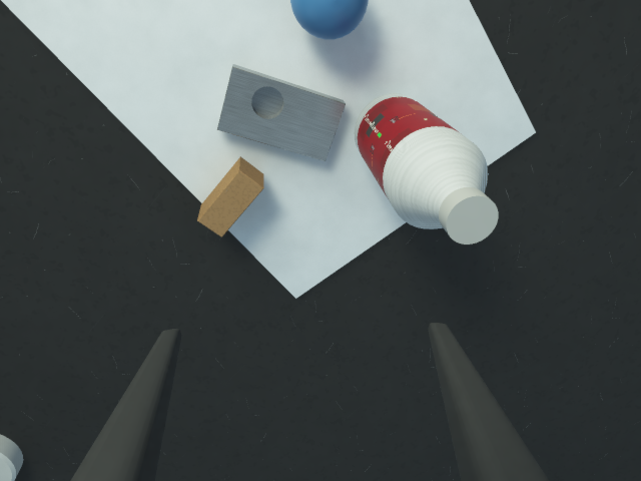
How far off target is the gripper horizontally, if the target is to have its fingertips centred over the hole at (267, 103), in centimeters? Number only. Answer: 1.2
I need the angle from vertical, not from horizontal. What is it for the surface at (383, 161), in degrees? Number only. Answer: 0
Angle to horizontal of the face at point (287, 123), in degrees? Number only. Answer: 0
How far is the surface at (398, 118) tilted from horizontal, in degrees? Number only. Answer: 90
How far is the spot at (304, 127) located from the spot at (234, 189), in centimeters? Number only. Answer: 7.9
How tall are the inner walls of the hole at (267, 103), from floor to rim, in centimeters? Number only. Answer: 1.1
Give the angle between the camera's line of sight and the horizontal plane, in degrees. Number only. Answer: 61
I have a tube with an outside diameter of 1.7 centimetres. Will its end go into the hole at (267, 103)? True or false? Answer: True
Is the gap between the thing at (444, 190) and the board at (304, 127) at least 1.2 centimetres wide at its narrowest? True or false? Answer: True
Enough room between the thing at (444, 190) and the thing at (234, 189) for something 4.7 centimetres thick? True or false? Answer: True
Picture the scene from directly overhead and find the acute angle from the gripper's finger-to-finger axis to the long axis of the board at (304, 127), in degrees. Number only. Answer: 19
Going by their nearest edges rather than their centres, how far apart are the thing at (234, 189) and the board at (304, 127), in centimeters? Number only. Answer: 2.1
